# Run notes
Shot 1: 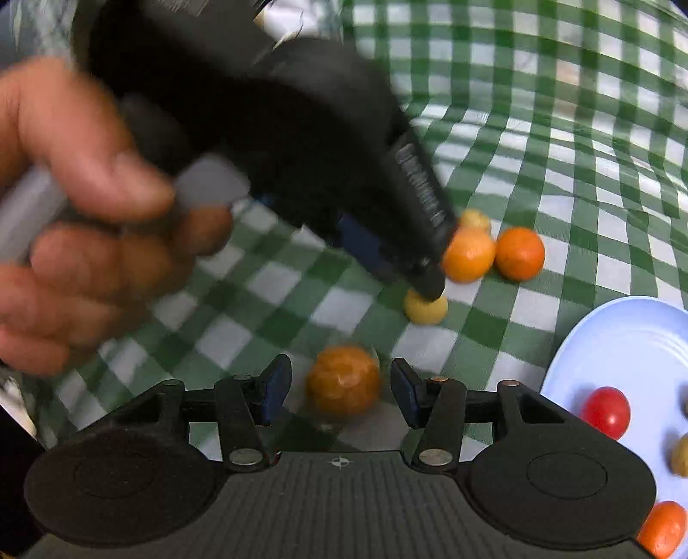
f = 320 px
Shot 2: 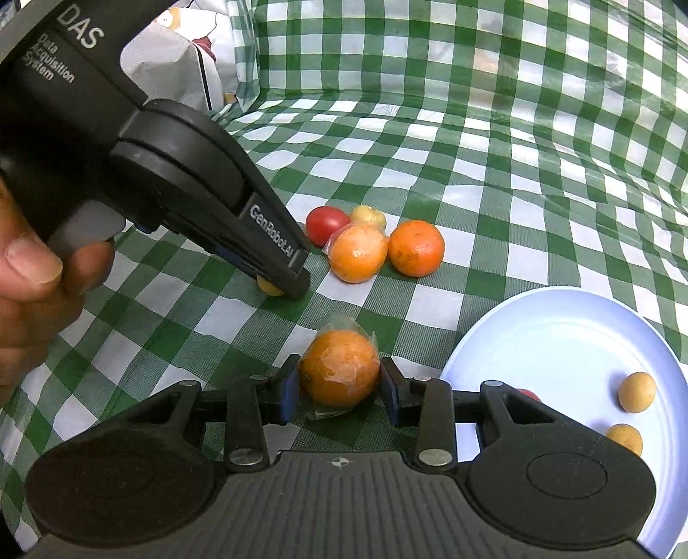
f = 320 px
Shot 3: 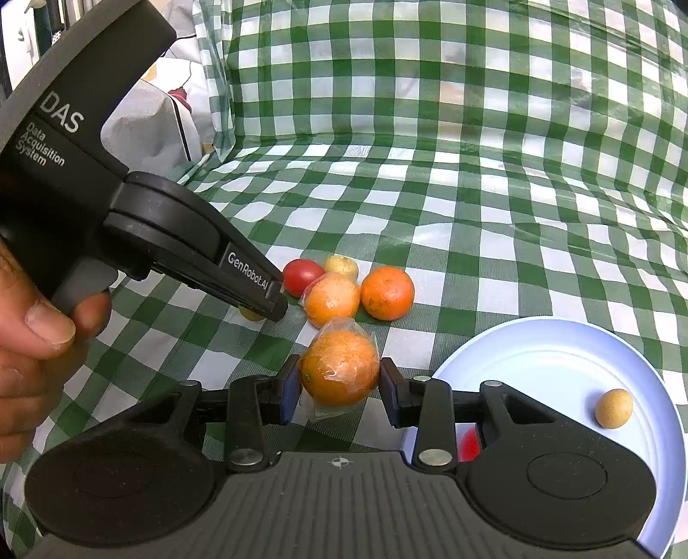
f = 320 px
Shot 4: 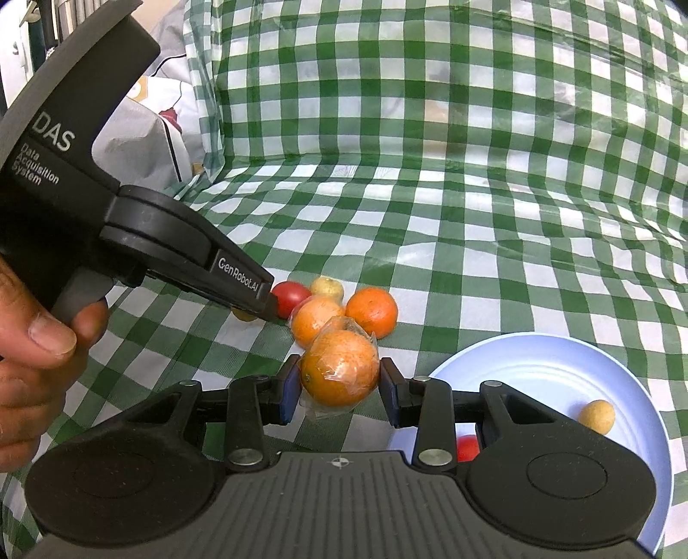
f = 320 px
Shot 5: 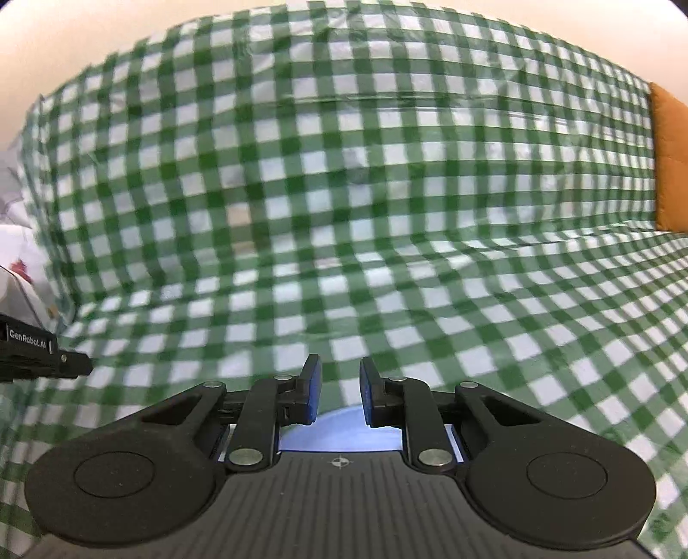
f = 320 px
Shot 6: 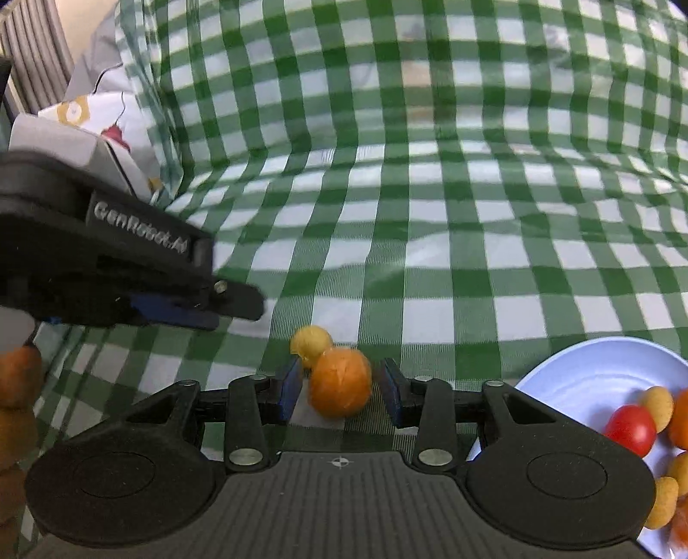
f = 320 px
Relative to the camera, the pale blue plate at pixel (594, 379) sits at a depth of 13.3 cm.
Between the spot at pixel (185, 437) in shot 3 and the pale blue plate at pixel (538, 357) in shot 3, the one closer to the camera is the spot at pixel (185, 437) in shot 3.
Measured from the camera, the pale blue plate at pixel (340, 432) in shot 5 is 24.0 cm away.
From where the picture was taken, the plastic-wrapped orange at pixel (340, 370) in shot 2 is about 12.1 cm away.
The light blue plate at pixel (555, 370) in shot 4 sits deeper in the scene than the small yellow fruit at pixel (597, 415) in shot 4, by 4.1 cm.
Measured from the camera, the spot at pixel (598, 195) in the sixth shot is 23.4 cm away.
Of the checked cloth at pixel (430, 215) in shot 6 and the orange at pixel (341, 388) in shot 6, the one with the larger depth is the checked cloth.
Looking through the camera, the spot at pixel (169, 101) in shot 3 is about 33.2 cm away.
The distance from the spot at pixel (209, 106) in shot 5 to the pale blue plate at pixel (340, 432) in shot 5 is 44.5 cm.
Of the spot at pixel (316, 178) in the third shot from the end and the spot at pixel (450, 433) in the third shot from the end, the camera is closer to the spot at pixel (450, 433) in the third shot from the end.
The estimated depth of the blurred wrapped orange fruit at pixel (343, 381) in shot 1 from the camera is 12.5 cm.
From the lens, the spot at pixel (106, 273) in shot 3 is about 9.9 cm away.
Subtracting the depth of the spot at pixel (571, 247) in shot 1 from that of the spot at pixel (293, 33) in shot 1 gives 17.1 cm.
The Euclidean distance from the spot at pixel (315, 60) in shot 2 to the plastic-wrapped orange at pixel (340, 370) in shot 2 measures 44.6 cm.
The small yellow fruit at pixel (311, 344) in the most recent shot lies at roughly 18.4 cm from the camera.
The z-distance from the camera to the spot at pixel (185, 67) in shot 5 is 35.6 cm.
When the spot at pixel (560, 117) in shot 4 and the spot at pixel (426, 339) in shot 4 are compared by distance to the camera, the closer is the spot at pixel (426, 339) in shot 4.
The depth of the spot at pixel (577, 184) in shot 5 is 49.2 cm.
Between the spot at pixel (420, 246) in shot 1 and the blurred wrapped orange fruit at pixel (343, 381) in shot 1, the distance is 6.1 cm.
